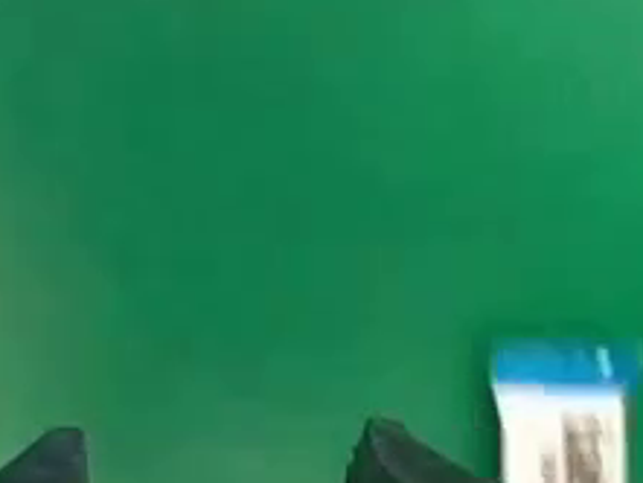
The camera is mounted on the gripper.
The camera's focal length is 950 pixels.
Operator: How far away from the viewer does the spot at pixel (382, 283) sit? Give it in millimeters. Return JSON.
Robot: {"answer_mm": 230}
Operator: Is the white-and-blue packet at pixel (557, 440) more distant from the camera than 500 mm? Return JSON.
Robot: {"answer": false}
Operator: Determine the distance from the white-and-blue packet at pixel (557, 440) to the spot at pixel (368, 402). Give it in millimeters. Return JSON.
Robot: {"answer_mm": 43}
Operator: The spot at pixel (368, 402) — depth? Give it in millimeters. Return JSON.
Robot: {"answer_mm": 228}
Operator: Say the depth of the spot at pixel (510, 50). Give it in millimeters. Return JSON.
Robot: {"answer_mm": 239}
Operator: Find the depth of the spot at pixel (583, 53). Give it in millimeters. Return JSON.
Robot: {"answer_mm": 242}
